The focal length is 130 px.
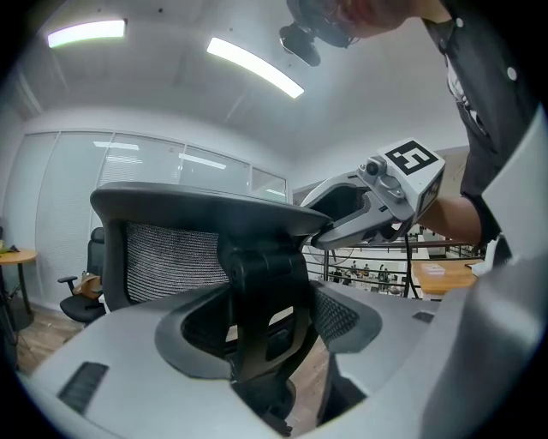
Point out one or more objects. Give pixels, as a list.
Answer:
- black post (261, 284)

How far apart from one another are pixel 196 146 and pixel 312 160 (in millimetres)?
2169

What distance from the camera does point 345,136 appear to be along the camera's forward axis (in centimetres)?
194.0

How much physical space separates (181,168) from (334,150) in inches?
101.47

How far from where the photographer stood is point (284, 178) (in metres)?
2.78

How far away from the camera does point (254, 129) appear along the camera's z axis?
92.12 inches

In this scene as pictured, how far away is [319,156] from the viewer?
2.37 meters

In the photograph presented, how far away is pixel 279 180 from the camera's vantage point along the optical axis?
2731mm

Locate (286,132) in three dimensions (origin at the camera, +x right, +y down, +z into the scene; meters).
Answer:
(0.290, -1.985, 2.574)

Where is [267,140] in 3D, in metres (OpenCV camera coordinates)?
(-0.129, -1.742, 2.533)

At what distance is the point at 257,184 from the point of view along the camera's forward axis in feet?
7.80

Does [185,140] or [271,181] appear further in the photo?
[271,181]

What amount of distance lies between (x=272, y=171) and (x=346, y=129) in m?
1.65

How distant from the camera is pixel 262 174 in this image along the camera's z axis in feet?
8.06

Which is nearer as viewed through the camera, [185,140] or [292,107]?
[185,140]

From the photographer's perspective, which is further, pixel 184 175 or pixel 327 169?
pixel 327 169

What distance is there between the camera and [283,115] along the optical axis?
2160 millimetres

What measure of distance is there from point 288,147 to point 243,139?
117.3cm
